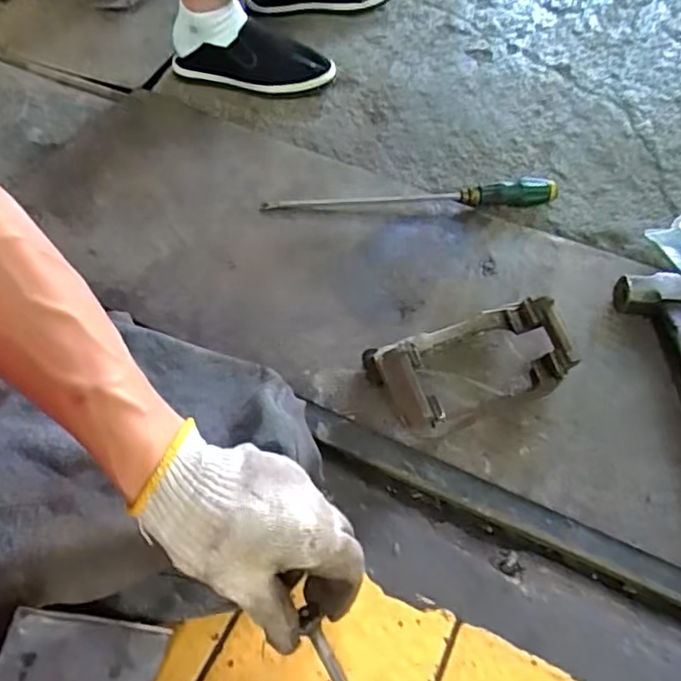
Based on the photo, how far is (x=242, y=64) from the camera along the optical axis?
891 mm

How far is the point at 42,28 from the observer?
101.9 centimetres

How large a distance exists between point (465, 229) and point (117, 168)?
47.2 cm

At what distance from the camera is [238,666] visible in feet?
1.41

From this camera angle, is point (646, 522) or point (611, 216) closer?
point (646, 522)

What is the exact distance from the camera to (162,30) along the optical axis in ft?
3.18

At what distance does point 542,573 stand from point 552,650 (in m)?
0.07

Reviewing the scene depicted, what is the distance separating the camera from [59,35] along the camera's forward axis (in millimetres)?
1010

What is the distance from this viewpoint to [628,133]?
2.757 ft

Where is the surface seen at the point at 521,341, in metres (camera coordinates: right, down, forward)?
(0.195, 0.001, 0.623)

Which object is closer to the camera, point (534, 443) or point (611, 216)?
point (534, 443)

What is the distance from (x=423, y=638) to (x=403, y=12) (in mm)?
1008

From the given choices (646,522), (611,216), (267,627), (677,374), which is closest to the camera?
(267,627)

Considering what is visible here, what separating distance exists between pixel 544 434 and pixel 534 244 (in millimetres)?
266

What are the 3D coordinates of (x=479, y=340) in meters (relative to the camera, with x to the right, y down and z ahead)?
(0.151, 0.000, 0.626)

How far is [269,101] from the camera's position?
0.90m

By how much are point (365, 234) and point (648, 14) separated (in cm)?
74.9

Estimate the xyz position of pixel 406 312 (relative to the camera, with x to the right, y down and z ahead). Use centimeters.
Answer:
(7.6, -3.2, 65.8)

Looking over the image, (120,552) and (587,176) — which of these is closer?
(120,552)

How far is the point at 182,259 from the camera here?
2.303ft

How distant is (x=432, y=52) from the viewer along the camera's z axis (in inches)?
38.27

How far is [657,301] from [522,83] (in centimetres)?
47.0

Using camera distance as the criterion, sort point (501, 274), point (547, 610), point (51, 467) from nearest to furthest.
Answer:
point (51, 467) → point (547, 610) → point (501, 274)
